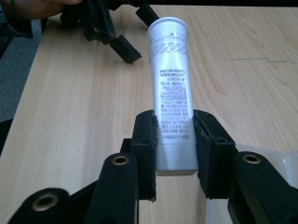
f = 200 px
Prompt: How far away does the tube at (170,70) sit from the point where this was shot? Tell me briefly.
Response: In camera coordinates, the tube at (170,70) has a depth of 9.5 cm.

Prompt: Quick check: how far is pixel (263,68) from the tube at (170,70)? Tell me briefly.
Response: The distance separating pixel (263,68) and the tube at (170,70) is roughly 26.5 cm.

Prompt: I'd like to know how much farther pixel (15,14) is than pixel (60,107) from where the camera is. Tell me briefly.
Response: Behind pixel (60,107), at a greater camera distance, sits pixel (15,14), by 5.5 cm.

